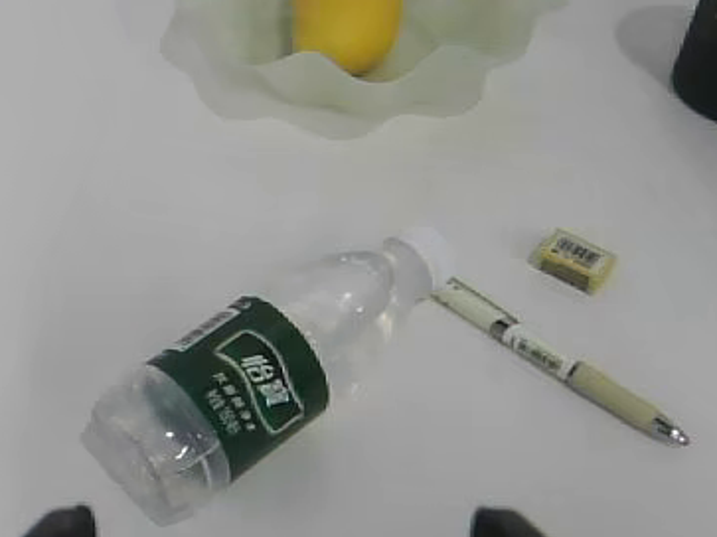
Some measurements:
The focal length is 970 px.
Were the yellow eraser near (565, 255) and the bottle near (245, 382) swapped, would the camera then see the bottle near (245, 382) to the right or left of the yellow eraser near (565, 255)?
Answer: right
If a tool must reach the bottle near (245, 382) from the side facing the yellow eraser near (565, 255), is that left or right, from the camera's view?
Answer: right
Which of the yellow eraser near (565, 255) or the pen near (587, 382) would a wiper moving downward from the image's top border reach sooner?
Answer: the yellow eraser
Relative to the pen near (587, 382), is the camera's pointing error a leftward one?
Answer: yes
